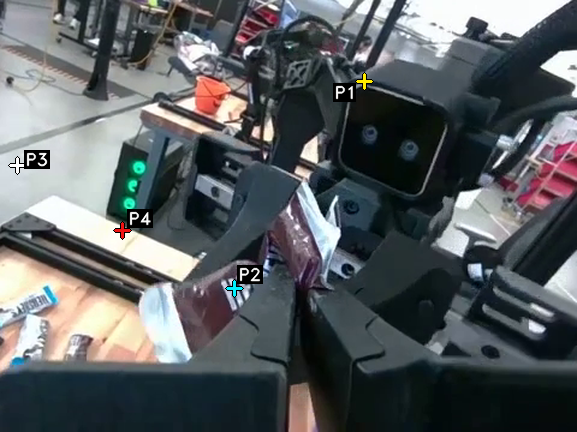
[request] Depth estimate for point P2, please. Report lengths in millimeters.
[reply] 112 millimetres
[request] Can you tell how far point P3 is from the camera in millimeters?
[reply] 2433 millimetres
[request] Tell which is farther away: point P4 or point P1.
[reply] Point P4
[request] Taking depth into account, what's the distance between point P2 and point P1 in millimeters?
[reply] 104 millimetres
